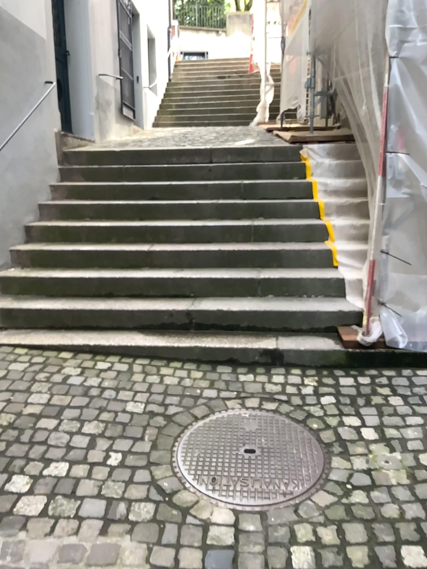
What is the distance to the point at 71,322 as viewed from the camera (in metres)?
3.43

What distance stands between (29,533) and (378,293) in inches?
97.1

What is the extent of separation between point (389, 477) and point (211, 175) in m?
3.57

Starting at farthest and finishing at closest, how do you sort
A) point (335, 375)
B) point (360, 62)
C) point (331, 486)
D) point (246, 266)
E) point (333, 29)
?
point (333, 29)
point (246, 266)
point (360, 62)
point (335, 375)
point (331, 486)

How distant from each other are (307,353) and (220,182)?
7.69 ft

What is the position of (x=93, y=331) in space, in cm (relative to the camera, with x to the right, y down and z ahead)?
(-83, 37, 334)

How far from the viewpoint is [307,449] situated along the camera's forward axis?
227 cm

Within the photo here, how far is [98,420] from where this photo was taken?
244 centimetres

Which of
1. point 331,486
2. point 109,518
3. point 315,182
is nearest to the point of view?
point 109,518

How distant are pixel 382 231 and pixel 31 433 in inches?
92.3

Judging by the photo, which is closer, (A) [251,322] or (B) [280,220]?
(A) [251,322]

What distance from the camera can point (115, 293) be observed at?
144 inches

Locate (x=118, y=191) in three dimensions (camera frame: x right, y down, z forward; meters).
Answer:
(-0.95, -0.87, 4.79)

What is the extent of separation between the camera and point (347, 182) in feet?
15.2

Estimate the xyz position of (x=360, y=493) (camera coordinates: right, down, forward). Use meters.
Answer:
(0.61, 0.88, 1.96)

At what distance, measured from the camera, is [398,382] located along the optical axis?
275 centimetres

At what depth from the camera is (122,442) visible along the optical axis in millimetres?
2297

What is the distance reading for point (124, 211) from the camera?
4.55m

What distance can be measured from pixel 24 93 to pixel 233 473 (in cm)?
376

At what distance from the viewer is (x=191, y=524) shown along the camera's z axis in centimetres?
183

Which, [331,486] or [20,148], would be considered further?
[20,148]

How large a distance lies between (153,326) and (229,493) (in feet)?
5.16

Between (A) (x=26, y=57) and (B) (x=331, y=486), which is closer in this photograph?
(B) (x=331, y=486)
